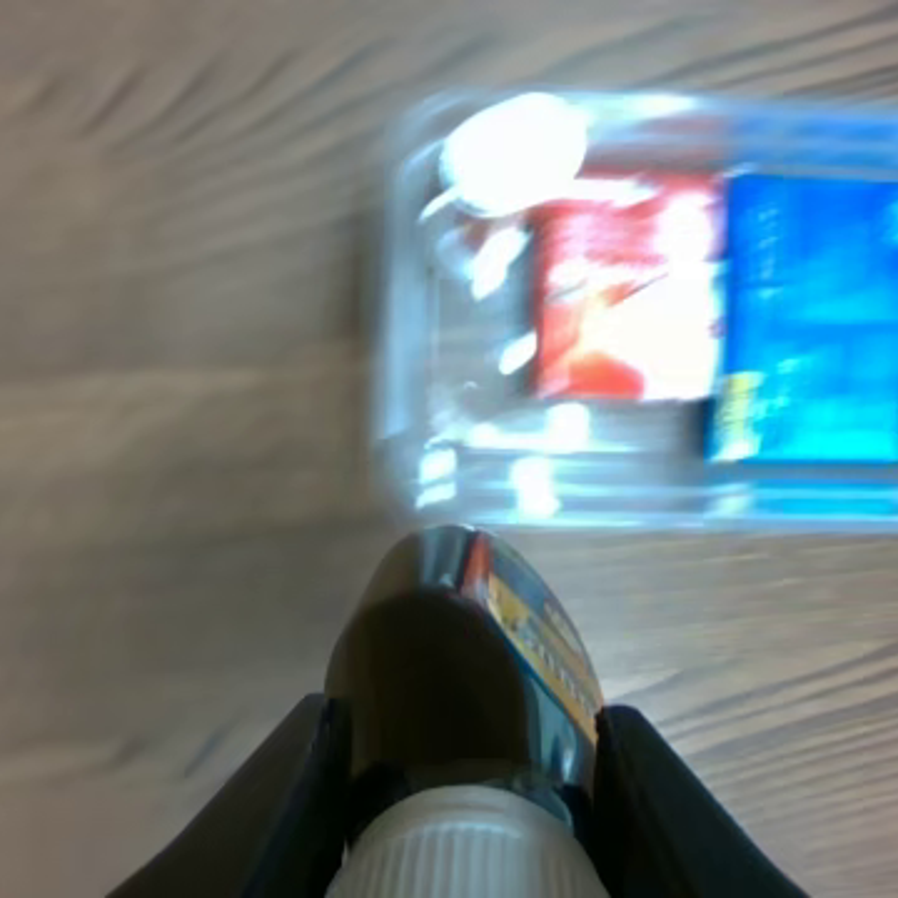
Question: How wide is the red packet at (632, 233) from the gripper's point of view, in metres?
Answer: approximately 0.070m

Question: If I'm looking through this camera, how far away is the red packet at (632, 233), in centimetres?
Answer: approximately 30.8cm

